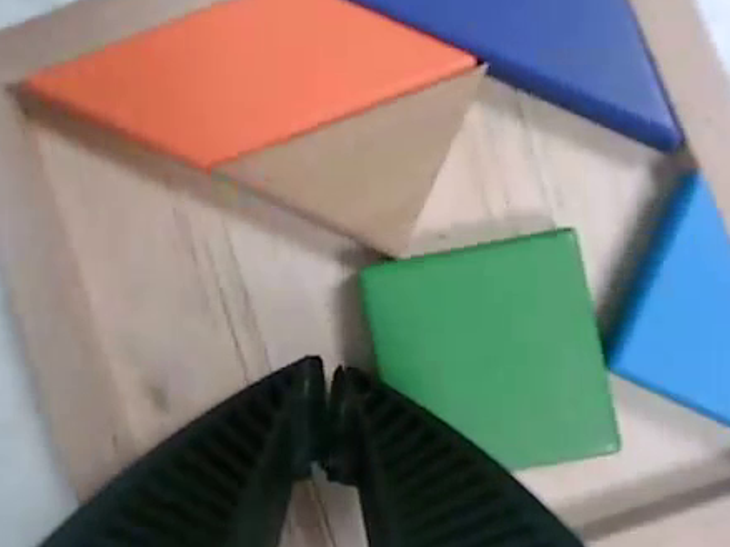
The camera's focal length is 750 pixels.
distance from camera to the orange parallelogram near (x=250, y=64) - 5.4 in
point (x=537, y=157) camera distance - 5.7 in
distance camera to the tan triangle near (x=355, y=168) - 5.4 in
